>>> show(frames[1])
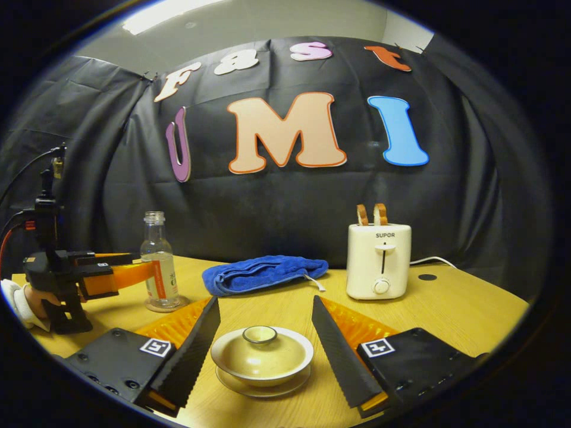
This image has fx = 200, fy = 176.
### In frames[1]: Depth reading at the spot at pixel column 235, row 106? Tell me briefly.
About 61.6 cm.

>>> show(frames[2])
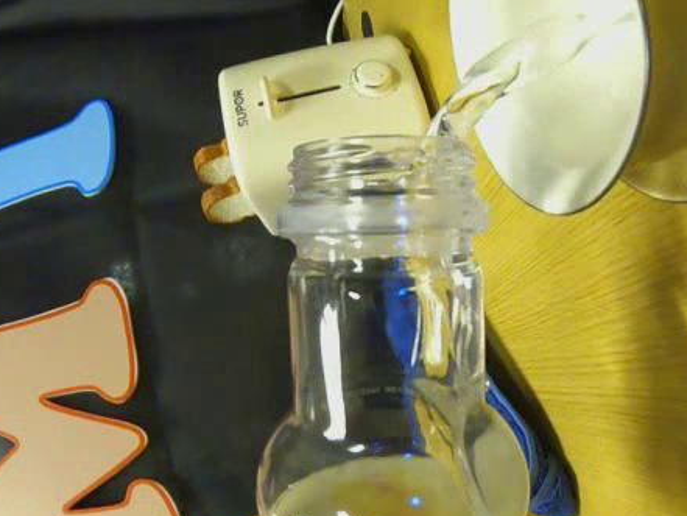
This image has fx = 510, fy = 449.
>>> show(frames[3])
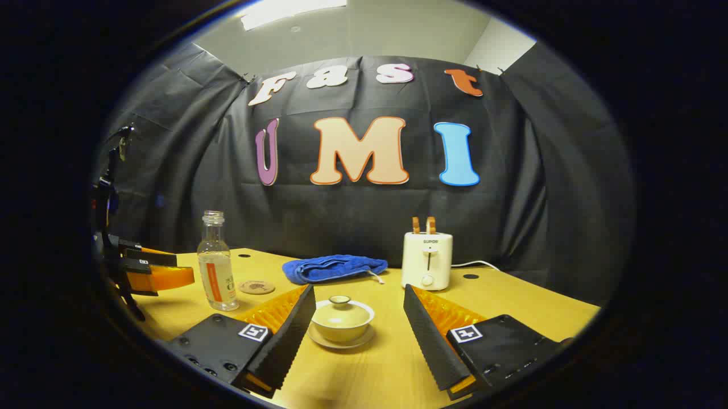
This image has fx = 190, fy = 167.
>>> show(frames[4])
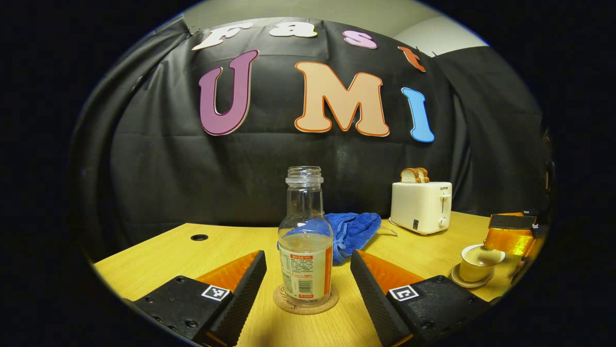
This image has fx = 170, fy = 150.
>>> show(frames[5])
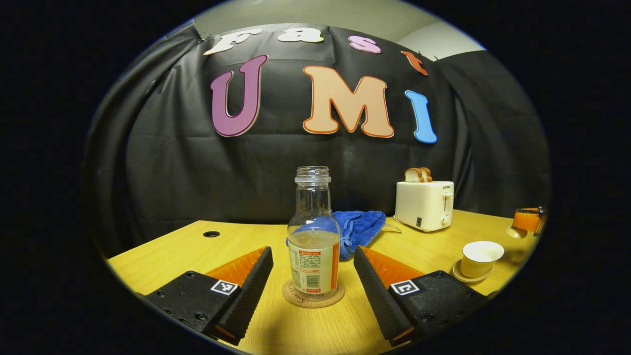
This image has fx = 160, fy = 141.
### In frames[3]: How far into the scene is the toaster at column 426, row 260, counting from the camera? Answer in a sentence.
It's roughly 43.5 cm from the lens.

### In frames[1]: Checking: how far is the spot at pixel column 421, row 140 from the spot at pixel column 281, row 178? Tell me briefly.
Somewhere around 52.6 cm.

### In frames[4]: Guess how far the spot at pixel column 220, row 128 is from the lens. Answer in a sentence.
It's roughly 44.6 cm from the lens.

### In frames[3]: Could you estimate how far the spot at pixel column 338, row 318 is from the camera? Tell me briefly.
Roughly 18.0 cm from the viewpoint.

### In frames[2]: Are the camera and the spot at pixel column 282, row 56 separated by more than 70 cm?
no

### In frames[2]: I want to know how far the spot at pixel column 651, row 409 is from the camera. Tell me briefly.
Somewhere near 15.9 cm.

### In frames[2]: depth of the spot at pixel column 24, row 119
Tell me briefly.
Depth: 52.3 cm.

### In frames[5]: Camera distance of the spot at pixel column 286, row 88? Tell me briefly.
Roughly 46.2 cm from the viewpoint.

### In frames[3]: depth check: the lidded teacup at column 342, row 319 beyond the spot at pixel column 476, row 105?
no

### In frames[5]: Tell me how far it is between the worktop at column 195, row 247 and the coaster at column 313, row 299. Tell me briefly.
roughly 30.1 cm

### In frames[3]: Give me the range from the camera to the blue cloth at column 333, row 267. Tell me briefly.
55.3 cm, roughly.

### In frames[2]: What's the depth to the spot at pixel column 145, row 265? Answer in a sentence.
It's roughly 50.2 cm from the lens.

